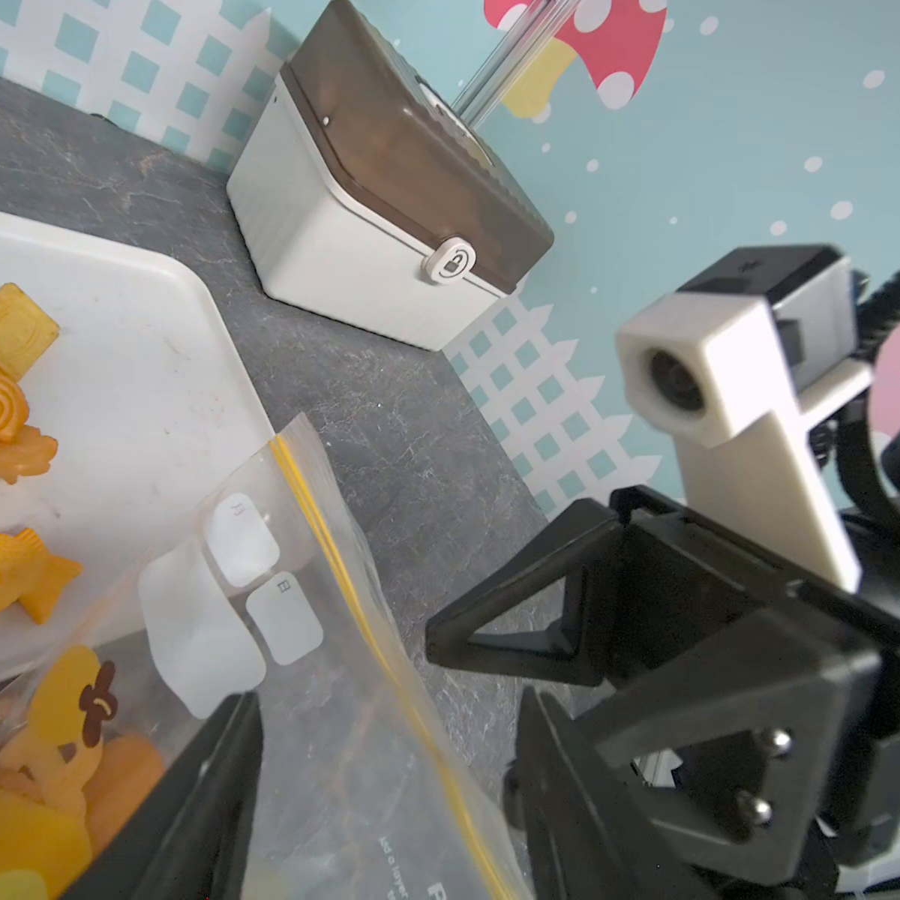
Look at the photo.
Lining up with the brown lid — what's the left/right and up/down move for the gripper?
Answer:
right by 27mm / up by 86mm
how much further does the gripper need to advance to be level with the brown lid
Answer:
438mm
